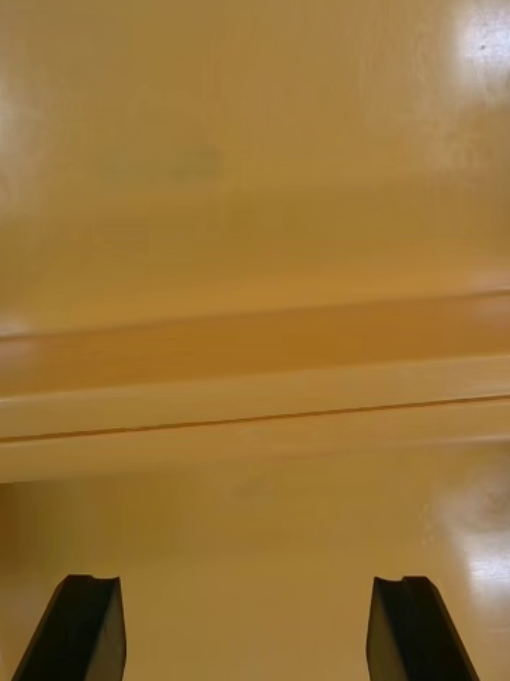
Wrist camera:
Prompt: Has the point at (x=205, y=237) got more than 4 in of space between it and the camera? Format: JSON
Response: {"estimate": true}

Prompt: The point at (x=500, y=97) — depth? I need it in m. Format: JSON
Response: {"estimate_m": 0.21}

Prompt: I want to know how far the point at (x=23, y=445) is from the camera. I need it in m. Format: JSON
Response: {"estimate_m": 0.19}

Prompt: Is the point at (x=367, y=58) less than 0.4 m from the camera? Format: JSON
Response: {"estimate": true}

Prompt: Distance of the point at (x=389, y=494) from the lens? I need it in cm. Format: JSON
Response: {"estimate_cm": 27}

